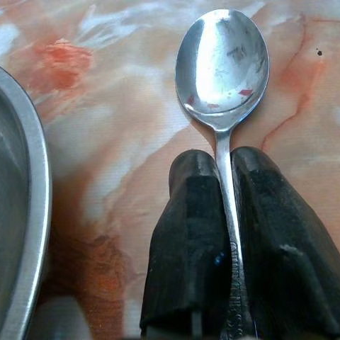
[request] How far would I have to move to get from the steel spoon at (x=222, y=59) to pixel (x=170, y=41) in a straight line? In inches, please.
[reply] 1.1 inches
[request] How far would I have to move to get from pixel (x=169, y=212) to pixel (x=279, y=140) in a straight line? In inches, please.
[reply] 2.7 inches
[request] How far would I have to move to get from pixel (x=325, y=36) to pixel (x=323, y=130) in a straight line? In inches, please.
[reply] 2.2 inches
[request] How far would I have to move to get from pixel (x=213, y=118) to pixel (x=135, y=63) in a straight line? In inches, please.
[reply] 2.0 inches
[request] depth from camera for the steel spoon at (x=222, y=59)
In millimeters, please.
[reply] 136 millimeters
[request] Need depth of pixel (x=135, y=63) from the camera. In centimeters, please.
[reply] 14.2 centimeters
